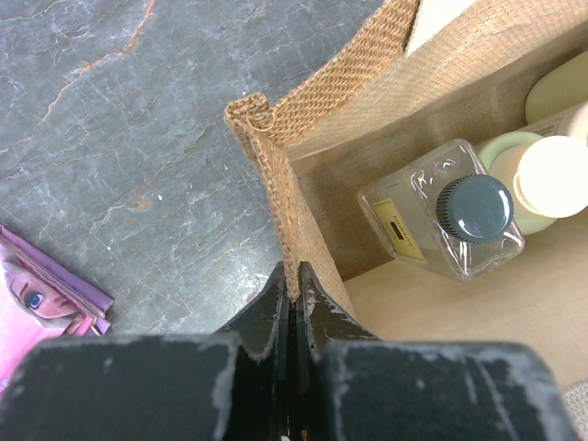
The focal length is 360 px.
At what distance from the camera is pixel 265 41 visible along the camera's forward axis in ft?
1.167

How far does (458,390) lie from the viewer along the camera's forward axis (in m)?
0.031

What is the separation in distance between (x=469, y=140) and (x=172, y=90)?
0.985 feet

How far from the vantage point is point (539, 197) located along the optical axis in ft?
0.662

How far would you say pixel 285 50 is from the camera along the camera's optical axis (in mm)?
356

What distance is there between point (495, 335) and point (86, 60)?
1.386 ft

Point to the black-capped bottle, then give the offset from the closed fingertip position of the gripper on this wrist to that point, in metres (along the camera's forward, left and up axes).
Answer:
(459,216), offset (0.030, -0.083, 0.021)

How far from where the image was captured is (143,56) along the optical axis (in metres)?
0.356

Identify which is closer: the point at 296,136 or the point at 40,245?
the point at 296,136

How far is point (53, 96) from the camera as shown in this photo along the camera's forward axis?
356 mm

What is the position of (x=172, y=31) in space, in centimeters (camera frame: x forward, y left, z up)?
(35.6, 12.7, 18.8)

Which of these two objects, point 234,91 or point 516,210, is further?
point 234,91

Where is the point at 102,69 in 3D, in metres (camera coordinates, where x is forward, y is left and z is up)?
(0.356, 0.198, 0.151)

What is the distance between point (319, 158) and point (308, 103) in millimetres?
233

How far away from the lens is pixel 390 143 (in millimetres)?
351

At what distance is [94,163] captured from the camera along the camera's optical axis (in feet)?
1.169

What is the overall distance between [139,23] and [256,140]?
0.339m

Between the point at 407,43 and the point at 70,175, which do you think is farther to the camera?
the point at 70,175
